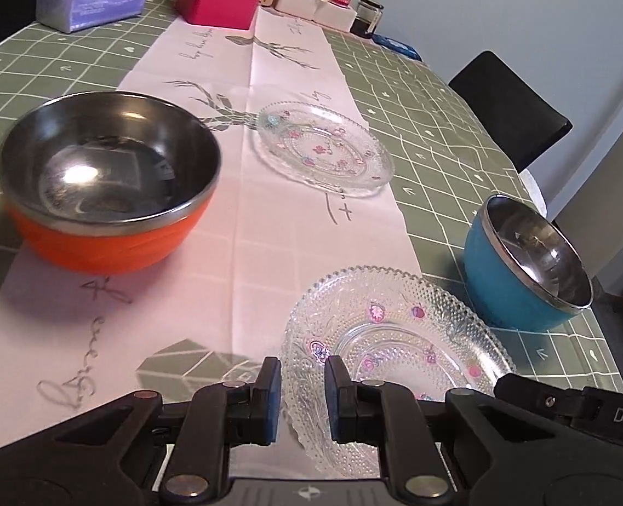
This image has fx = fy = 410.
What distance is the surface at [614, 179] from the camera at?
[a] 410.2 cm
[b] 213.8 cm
b
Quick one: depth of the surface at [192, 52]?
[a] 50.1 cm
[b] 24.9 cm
a
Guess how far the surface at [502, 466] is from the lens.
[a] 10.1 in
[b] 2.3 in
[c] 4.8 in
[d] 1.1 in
b
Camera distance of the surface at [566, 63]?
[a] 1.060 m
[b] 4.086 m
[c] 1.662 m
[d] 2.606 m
a
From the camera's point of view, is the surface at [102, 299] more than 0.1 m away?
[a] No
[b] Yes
b
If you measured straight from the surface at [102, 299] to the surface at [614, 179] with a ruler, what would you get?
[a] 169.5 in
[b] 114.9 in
b
